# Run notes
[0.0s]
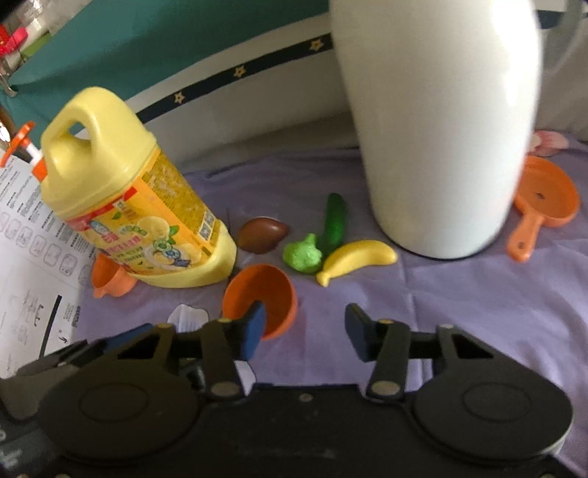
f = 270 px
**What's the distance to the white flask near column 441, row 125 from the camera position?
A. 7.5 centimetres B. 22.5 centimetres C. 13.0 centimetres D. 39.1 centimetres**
C

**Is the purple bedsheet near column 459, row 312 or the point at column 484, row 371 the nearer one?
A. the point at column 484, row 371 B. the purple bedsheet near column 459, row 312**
A

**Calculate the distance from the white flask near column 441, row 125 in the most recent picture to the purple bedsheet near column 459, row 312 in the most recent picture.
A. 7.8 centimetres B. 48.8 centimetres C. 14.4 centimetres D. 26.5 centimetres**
C

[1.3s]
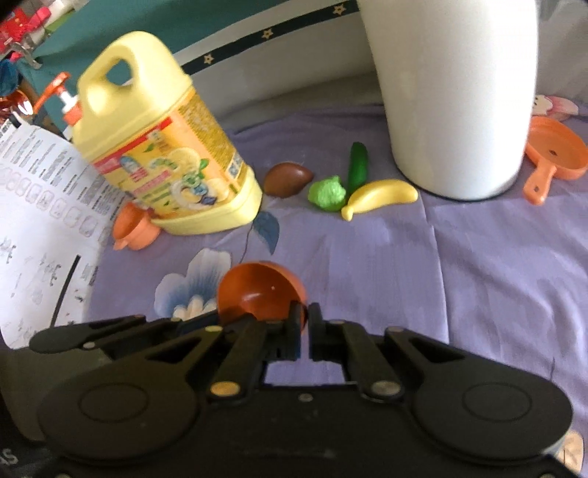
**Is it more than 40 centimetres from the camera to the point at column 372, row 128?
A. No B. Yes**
A

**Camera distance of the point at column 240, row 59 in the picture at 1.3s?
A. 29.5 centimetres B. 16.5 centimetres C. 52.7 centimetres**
A

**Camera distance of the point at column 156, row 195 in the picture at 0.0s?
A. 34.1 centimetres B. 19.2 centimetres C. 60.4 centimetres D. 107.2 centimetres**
B

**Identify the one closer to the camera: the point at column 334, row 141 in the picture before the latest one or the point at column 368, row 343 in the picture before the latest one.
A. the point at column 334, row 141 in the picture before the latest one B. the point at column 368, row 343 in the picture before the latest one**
B

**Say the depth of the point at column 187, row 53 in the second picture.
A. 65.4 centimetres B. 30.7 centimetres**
B

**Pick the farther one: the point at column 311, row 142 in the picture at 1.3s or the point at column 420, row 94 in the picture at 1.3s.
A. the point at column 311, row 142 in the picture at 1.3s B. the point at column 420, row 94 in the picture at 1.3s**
A

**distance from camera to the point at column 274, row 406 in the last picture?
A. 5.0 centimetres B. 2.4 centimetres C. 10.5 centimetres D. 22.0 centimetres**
A

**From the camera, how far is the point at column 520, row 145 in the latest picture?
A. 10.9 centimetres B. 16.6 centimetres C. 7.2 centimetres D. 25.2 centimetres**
B

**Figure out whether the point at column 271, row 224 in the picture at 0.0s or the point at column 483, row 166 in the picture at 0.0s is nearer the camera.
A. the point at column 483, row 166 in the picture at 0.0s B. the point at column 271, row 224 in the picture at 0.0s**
A

